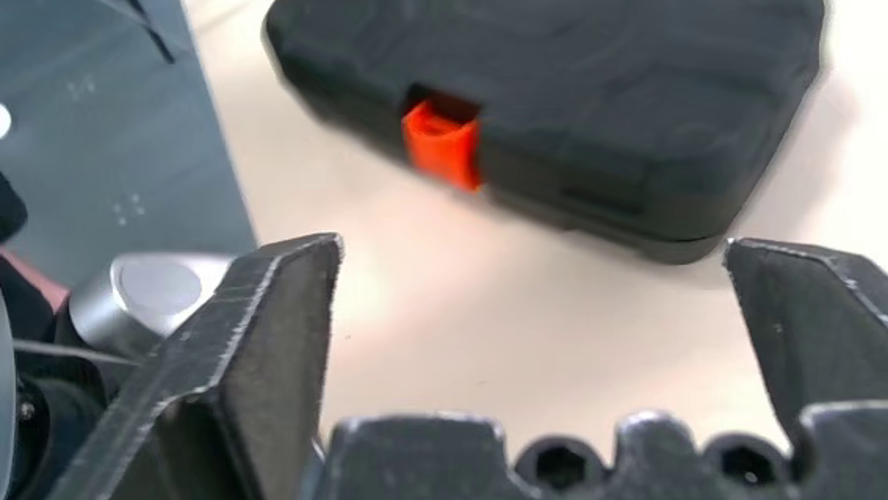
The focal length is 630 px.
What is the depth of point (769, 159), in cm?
22.9
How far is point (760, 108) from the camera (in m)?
0.22
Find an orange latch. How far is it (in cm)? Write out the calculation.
Location: (440, 141)
Opposite edges: (403, 126), (473, 157)
Apparent span = √((473 - 403)² + (157 - 126)²) = 77 px
Physical span ≈ 3.2 cm
Distance from the camera = focal length · physical span / apparent span = 630 · 3.2 / 77 = 26.2 cm
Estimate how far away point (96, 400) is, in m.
0.28
